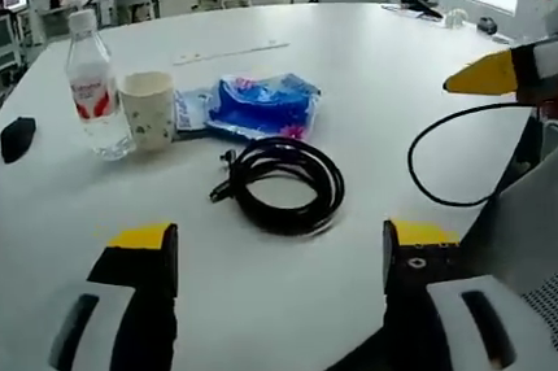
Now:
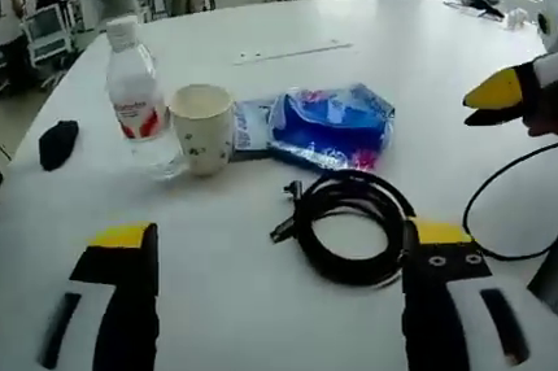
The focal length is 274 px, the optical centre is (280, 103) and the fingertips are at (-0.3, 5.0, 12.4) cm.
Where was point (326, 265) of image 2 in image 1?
[263, 219]
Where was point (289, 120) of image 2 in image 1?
[224, 102]
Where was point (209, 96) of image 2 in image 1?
[154, 79]
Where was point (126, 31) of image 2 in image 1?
[85, 20]
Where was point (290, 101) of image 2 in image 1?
[224, 86]
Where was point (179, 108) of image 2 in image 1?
[128, 89]
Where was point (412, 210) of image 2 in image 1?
[337, 169]
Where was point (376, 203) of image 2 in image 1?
[305, 166]
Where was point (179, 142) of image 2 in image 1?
[128, 122]
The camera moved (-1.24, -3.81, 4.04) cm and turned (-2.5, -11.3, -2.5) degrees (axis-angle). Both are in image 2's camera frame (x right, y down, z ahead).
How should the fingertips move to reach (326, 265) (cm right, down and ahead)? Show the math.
Same point in image 1: (263, 219)
Lens distortion: too large to triangulate
Estimated depth ≈ 18.2 cm
Right of the camera ≈ 3.5 cm
Down from the camera ≈ 12.4 cm
From the fingertips = (right, down, depth) - fingertips = (3.5, 12.4, 18.2) - (-0.3, 5.0, 12.4) = (3.8, 7.4, 5.8) cm
Would closing now pinch that exact spot? no
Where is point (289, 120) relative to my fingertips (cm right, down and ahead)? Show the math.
Same point in image 1: (224, 102)
Lens distortion: small
With the camera's turn undone = (224, 102) rotated by (2.5, 11.3, 2.5) degrees = (279, 89)
Shift in y = 89 - 120 = -31 px
Pixels from centre = 89 - 103 = -14 px
Depth = (focal length × move down - pixels from centre × move ahead) / shift = (274 × (-3.81) - (-14) × 4.04) / (-31) = (-1043.94 - (-56.56)) / (-31) = -987.38 / (-31) = 31.9 cm
Right of the camera = (x - centre x) × depth / focal length = (289 - 280) × 31.9 / 274 = 1.0 cm
Down from the camera = (y - centre y) × depth / focal length = (120 - 103) × 31.9 / 274 = 2.0 cm
From the fingertips = (right, down, depth) - fingertips = (1.0, 2.0, 31.9) - (-0.3, 5.0, 12.4) = (1.3, -3.0, 19.5) cm
Would closing now pinch that exact spot? no
